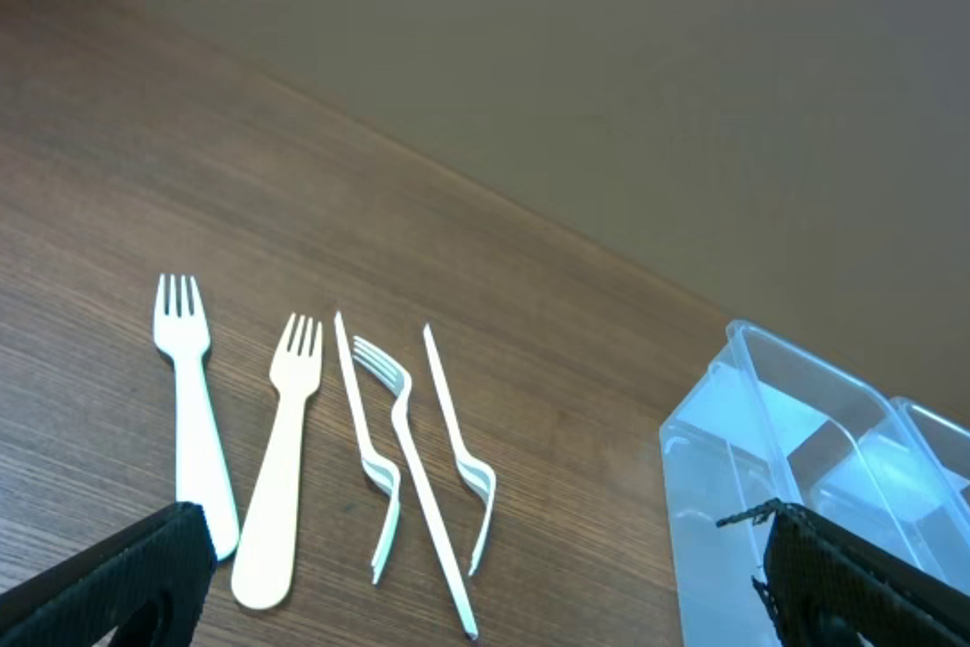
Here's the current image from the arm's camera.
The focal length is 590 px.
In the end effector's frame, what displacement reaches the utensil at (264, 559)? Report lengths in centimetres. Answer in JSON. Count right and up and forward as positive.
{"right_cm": -9.1, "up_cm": -11.5, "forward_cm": 9.7}
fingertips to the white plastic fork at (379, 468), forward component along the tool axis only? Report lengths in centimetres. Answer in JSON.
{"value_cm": 15.6}
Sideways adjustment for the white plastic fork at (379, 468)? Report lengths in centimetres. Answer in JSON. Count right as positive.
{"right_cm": -5.5}
